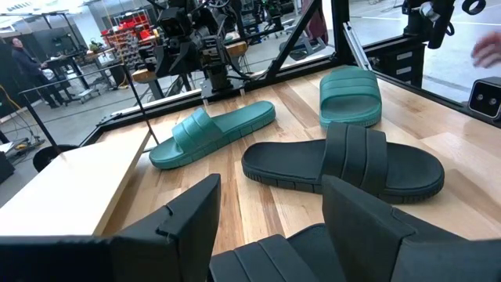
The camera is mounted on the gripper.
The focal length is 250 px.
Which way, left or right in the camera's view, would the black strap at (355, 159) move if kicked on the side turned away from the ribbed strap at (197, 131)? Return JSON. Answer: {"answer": "left"}
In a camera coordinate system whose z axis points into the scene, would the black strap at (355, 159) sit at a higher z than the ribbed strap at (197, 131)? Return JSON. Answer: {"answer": "no"}
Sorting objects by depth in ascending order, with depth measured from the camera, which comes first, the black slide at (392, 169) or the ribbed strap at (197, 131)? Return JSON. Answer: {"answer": "the black slide"}
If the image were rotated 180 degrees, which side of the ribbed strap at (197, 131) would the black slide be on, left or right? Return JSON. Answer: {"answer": "left"}
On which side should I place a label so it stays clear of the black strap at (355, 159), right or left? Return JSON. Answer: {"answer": "left"}
